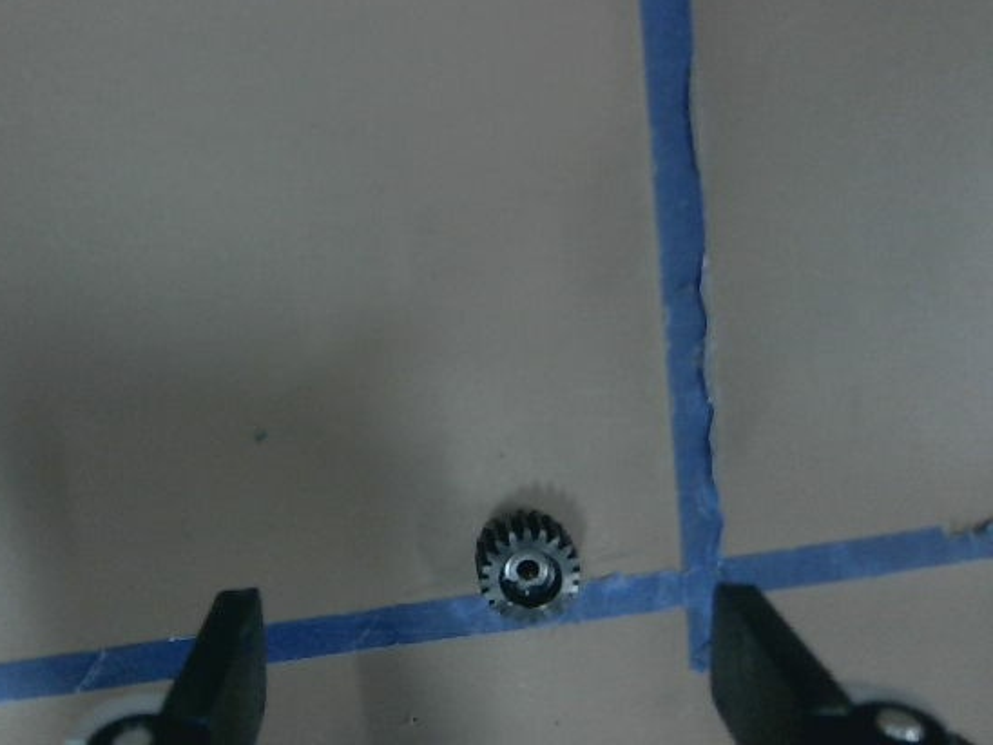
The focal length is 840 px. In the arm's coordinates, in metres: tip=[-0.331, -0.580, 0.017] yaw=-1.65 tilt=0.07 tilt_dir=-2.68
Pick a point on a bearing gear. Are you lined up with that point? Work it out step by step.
Bearing gear: pixel (526, 561)
Going straight down, the gripper lands at: (473, 566)
Error right in the image: about 0.012 m
Error up in the image: about 0.001 m
Image right, in the arm's axes = (cos(yaw), sin(yaw)) = (cos(-1.65), sin(-1.65)) = (-0.079, -0.997)
Image up, in the arm's axes = (-sin(yaw), cos(yaw)) = (0.997, -0.079)
Move = error right * image right + error up * image up = 0.012 * (-0.079, -0.997) + 0.001 * (0.997, -0.079) = (0.000, -0.012) m
Goal = tip + move = (-0.331, -0.580) + (0.000, -0.012) = (-0.331, -0.592) m
Length of the move = sqrt(0.000^2 + (-0.012)^2) = 0.012 m
Lined up (within 0.02 m)? 0.012 < 0.02, so yes
